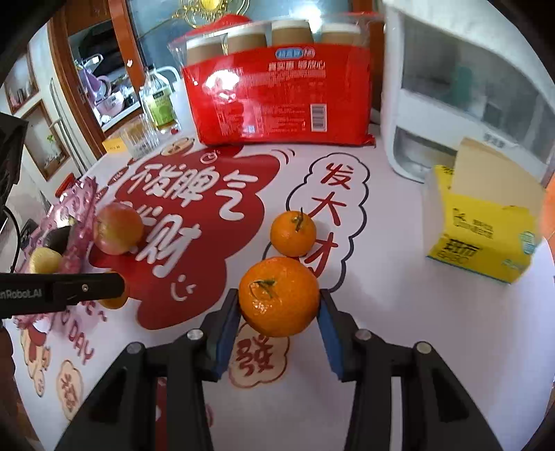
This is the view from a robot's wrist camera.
<question>What distance is the mandarin at column 279, row 296 from the camera at?</question>
<answer>10.1 centimetres</answer>
<question>Report the depth value at the point at column 360, row 258.</question>
<answer>17.9 centimetres</answer>
<question>If you stretched a string from the point at column 264, row 165 straight to the point at column 455, row 298, how long would it be?</question>
<answer>27.7 centimetres</answer>
<question>I want to know how far the point at column 455, row 298 is from the camera.</question>
<answer>13.8 centimetres</answer>
<question>Tell me the distance from the viewpoint to the point at column 315, row 66.</question>
<answer>19.9 centimetres</answer>
<question>What's the straight distance from the point at column 230, row 229 over to the mandarin at column 279, row 296?</question>
<answer>13.3 centimetres</answer>
